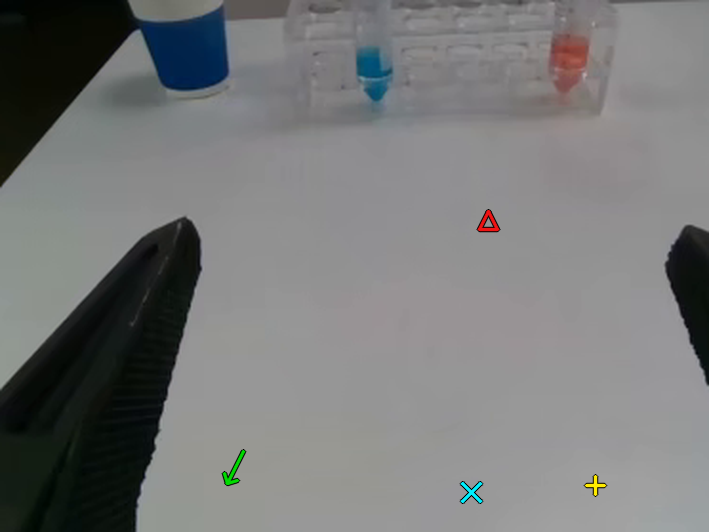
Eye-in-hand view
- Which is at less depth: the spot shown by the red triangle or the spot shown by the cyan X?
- the spot shown by the cyan X
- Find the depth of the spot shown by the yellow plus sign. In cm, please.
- 23.5 centimeters
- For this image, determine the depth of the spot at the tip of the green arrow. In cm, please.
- 24.8 centimeters
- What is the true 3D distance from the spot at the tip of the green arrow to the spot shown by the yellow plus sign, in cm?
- 14.5 centimeters
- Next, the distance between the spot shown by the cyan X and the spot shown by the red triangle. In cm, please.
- 17.9 centimeters
